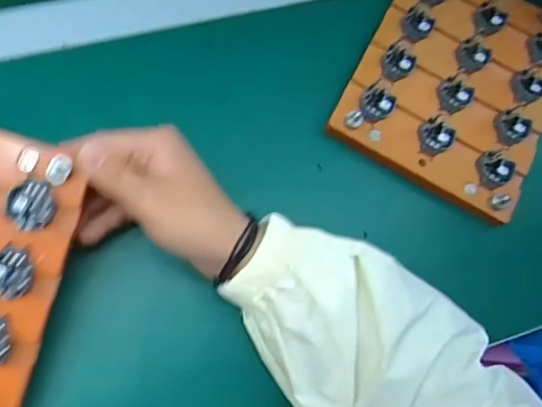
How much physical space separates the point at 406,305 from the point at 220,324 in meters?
0.117

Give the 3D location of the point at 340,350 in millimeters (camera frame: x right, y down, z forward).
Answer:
(38, 82, 278)

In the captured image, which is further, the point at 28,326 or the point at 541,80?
the point at 541,80

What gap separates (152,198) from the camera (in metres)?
0.263

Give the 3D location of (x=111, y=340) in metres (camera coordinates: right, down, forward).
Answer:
(-0.105, 0.090, 0.316)

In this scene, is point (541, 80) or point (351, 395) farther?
point (541, 80)

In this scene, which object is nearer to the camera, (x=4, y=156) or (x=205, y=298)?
(x=4, y=156)

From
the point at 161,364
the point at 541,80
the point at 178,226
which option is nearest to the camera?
the point at 178,226

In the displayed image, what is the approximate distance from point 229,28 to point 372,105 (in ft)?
0.435

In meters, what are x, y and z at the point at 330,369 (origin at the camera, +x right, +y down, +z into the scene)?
(0.033, 0.095, 0.284)

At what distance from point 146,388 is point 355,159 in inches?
9.15

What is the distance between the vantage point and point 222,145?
43.5 centimetres

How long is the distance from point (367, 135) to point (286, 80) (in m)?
0.086

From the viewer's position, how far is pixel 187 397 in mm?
309

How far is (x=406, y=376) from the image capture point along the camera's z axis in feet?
0.920

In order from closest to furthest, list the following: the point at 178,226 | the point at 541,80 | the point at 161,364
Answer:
the point at 178,226 < the point at 161,364 < the point at 541,80

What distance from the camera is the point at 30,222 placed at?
10.59 inches

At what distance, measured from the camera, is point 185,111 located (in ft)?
1.409

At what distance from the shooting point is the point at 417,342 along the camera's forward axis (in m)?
0.281

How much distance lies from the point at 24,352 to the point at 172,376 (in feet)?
0.302

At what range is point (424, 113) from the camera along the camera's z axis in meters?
0.381

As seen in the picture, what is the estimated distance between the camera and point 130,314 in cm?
32.1

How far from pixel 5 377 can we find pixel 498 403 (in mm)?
277
